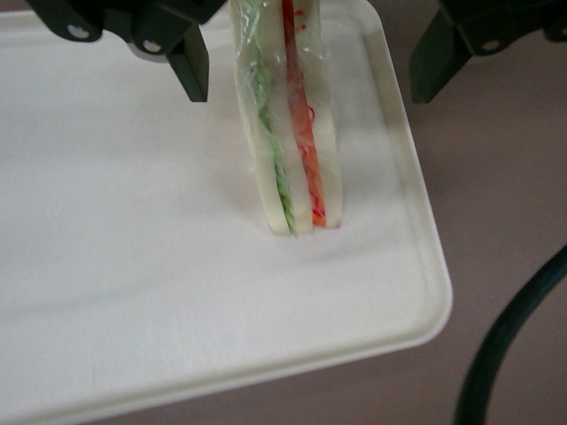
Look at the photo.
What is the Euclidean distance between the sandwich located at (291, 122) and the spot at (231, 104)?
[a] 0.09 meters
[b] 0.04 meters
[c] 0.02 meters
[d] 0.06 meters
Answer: [a] 0.09 meters
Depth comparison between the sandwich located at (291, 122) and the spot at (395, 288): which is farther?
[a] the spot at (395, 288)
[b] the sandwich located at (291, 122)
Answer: [a] the spot at (395, 288)
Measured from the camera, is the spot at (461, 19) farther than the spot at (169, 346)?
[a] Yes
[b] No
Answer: [b] No
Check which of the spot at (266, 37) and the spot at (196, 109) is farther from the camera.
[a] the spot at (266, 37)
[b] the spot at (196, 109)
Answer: [b] the spot at (196, 109)
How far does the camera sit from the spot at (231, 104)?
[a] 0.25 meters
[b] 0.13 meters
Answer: [a] 0.25 meters
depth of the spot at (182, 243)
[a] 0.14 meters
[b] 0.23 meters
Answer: [b] 0.23 meters
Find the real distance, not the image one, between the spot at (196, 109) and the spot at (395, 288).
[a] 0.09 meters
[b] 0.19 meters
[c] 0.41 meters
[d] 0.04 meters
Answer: [b] 0.19 meters
